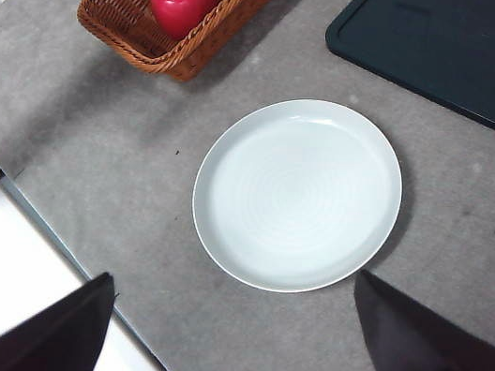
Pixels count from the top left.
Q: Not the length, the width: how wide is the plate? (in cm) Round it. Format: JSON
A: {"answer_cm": 18}
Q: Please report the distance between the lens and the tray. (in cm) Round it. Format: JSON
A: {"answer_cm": 40}
